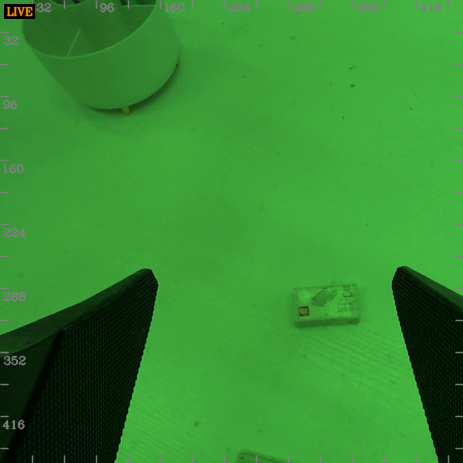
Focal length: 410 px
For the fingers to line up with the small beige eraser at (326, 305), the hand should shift 4.2cm to the right.
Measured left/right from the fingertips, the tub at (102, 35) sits 18.1cm to the left.
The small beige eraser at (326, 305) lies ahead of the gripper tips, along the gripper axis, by 7.9cm.
